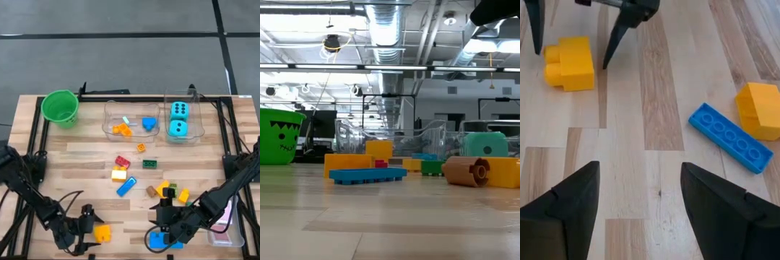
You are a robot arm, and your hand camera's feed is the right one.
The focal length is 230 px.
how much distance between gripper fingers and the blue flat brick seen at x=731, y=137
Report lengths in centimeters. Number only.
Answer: 20.3
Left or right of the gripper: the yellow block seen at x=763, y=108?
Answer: right
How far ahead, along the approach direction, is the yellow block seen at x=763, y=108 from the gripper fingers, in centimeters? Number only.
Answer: 16.8
